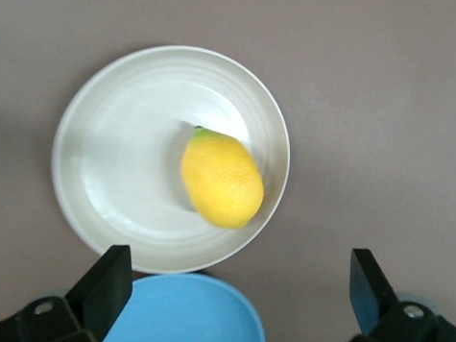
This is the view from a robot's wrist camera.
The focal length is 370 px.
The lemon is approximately 0.072 metres in width.
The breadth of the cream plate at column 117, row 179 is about 0.199 metres.
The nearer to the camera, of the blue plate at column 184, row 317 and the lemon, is the lemon.
